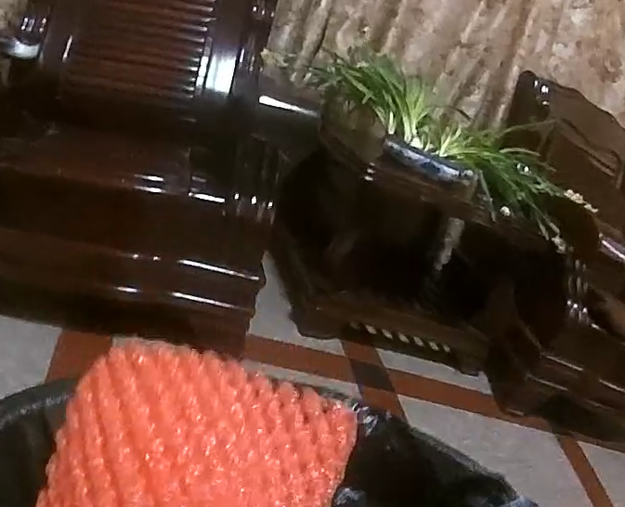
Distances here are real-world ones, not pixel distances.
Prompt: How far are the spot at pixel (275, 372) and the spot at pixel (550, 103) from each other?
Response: Approx. 142.3 centimetres.

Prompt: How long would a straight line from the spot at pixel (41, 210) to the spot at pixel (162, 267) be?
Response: Approx. 27.5 centimetres.

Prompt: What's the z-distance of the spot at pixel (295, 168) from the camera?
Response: Approx. 181.3 centimetres.

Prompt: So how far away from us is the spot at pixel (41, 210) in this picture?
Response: Approx. 105.5 centimetres.

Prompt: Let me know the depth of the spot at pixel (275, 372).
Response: Approx. 127.4 centimetres.

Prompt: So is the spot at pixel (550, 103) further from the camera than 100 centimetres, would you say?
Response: Yep.

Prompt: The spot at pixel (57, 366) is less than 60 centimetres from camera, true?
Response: Nope.

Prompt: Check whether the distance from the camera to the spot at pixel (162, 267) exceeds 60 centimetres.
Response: Yep.

